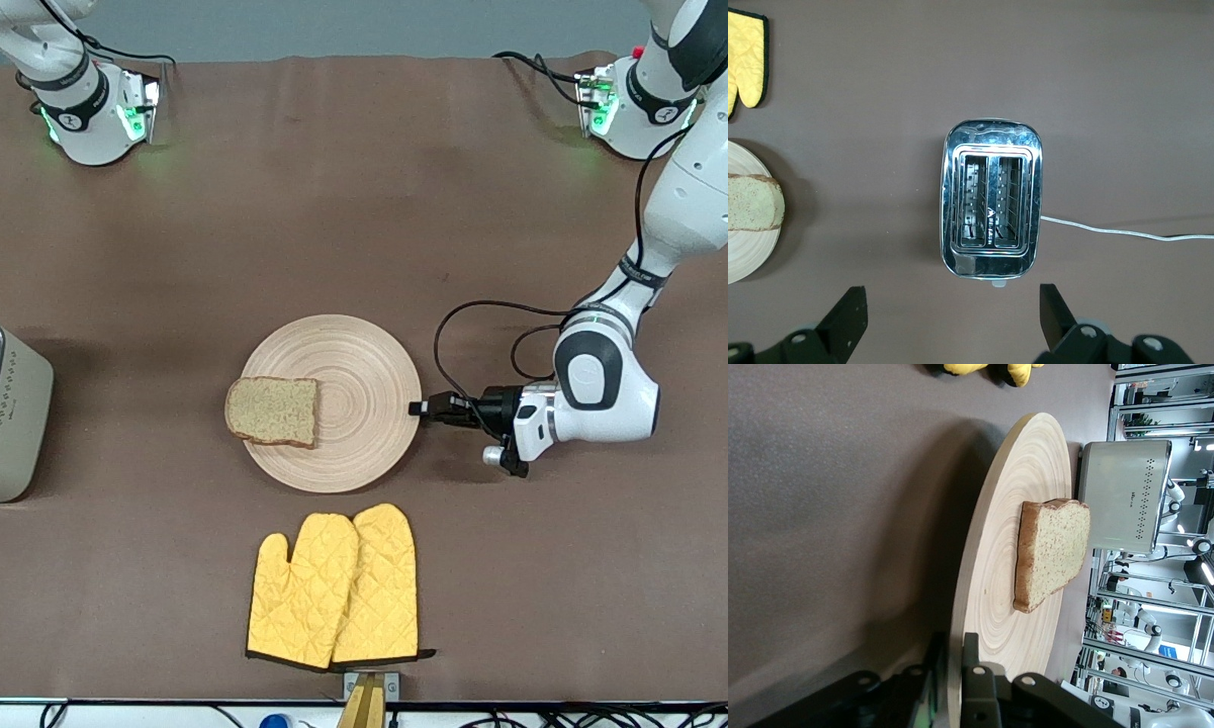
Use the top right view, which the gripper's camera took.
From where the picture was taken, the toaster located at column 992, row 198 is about 17.7 inches away.
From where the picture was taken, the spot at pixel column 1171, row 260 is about 25.8 inches away.
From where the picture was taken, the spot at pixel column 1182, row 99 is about 24.9 inches away.
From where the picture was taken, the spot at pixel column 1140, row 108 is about 24.8 inches away.
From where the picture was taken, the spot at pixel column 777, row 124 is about 23.7 inches away.
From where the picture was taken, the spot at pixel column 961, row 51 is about 23.9 inches away.
